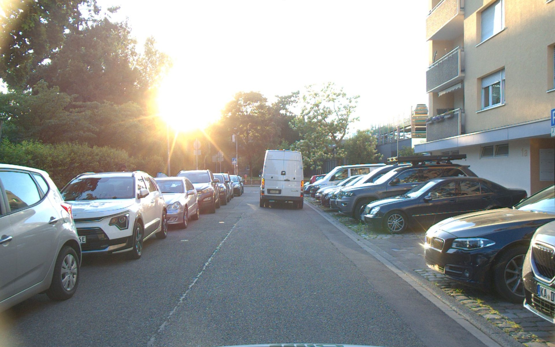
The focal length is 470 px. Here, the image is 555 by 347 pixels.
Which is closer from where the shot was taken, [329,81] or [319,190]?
[319,190]

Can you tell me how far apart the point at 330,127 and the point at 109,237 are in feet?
171

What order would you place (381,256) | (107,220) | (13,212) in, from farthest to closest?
1. (381,256)
2. (107,220)
3. (13,212)

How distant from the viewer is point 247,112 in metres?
79.0

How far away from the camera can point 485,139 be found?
1828cm

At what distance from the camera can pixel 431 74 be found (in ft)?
83.2

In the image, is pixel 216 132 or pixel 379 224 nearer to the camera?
pixel 379 224

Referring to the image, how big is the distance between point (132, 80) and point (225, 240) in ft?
125

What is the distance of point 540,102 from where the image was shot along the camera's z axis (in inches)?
617

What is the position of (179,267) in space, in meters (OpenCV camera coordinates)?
(-1.66, 1.49, 7.54)

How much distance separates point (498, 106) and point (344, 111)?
3904 cm

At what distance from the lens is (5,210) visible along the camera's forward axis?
452cm

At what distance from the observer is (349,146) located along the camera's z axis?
70.4 metres

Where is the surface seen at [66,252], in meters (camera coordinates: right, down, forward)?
(-2.54, 0.91, 5.50)

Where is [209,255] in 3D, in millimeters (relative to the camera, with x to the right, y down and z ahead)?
(-1350, 1498, 8681)

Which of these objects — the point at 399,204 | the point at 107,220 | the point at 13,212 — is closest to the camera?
the point at 13,212

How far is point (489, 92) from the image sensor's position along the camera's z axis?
2032cm

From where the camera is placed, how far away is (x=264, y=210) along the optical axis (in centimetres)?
2021

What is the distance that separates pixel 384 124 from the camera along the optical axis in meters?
74.1

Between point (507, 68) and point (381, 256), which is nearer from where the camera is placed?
point (381, 256)

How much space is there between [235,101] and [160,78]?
20.7 metres

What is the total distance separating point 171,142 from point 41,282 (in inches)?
1379

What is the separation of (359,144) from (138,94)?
3599 centimetres
